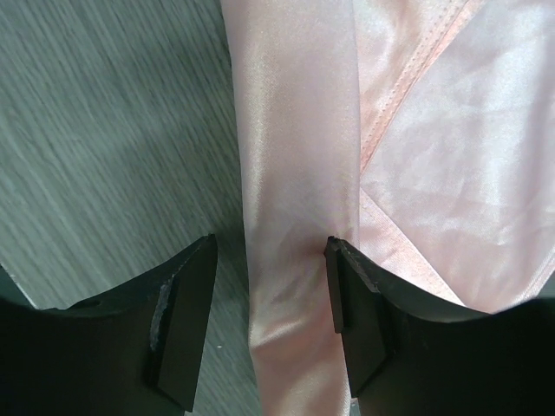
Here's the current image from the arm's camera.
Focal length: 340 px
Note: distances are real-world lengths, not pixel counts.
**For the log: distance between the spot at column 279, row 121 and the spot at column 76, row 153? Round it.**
about 8 centimeters

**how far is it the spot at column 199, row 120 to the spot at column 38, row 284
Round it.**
about 10 centimeters

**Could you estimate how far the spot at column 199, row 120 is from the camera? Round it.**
about 14 centimeters

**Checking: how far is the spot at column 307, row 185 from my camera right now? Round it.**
about 15 centimeters

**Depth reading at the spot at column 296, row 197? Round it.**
about 15 centimeters

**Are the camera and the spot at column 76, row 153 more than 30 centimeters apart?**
nope

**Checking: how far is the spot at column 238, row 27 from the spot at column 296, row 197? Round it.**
about 7 centimeters

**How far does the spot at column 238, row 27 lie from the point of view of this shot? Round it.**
about 13 centimeters

